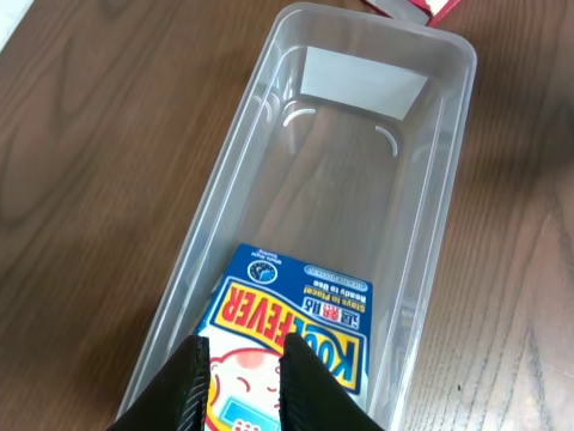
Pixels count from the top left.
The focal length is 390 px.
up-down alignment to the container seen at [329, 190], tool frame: 5.2 centimetres down.
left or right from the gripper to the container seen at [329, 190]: Right.
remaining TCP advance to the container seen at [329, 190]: 23.4 centimetres.
